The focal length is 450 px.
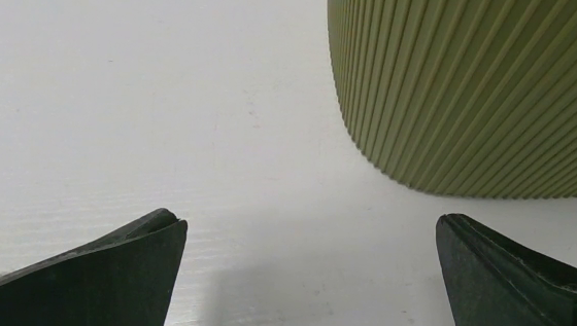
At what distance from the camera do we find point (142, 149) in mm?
229

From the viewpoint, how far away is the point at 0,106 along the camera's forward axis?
0.240 m

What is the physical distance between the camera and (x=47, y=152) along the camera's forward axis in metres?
0.227

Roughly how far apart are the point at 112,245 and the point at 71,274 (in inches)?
0.69

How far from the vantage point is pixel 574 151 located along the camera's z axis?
0.556 feet

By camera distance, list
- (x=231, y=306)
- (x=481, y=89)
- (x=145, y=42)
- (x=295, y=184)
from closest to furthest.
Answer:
(x=481, y=89), (x=231, y=306), (x=295, y=184), (x=145, y=42)

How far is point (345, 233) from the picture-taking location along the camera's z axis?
208 millimetres

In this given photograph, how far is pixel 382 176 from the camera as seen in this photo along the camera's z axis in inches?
8.79

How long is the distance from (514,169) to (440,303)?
68mm

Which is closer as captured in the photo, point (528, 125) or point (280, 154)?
point (528, 125)

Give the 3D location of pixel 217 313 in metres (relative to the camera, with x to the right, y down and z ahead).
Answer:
(-0.030, 0.064, 0.190)

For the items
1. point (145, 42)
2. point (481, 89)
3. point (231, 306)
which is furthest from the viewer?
point (145, 42)

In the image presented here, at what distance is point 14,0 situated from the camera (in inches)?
10.98

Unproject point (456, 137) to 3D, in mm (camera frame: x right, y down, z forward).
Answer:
(65, -10, 168)

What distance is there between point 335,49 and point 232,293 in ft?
0.424

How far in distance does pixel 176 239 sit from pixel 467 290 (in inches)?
3.58

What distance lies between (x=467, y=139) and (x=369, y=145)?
0.057 metres

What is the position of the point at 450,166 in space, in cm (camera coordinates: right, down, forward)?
(7.1, 0.1, 18.9)

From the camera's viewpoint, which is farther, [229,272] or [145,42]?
[145,42]

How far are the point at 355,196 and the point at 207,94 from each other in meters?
0.099

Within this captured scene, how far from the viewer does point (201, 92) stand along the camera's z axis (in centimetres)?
24.7

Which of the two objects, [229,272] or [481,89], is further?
[229,272]

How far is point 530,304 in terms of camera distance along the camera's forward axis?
0.275 ft
